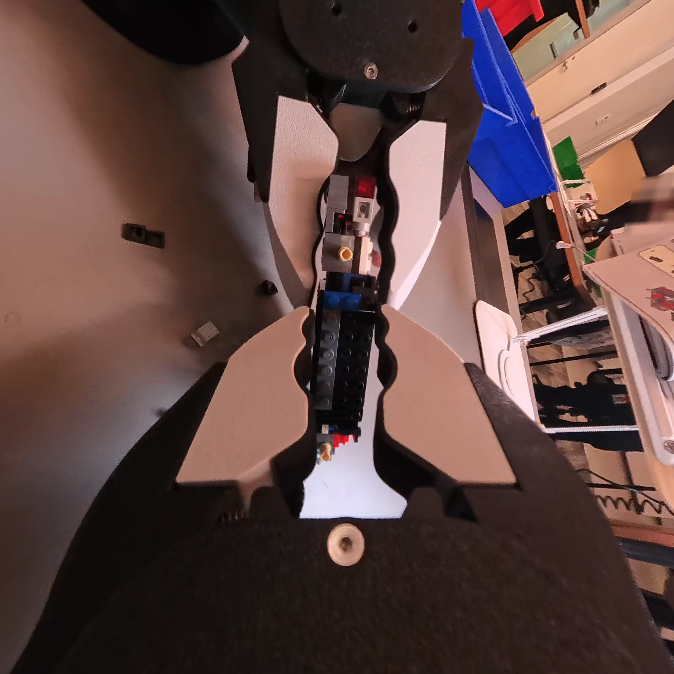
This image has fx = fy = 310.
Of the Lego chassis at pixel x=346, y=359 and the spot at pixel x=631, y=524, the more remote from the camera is the spot at pixel x=631, y=524.
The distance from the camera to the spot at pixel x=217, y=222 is 189 mm.
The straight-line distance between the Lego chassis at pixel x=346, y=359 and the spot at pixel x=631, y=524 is 2449 mm.
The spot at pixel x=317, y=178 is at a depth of 130 mm.
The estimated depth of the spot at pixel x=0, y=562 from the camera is 108 mm.
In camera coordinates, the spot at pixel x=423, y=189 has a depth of 136 mm.
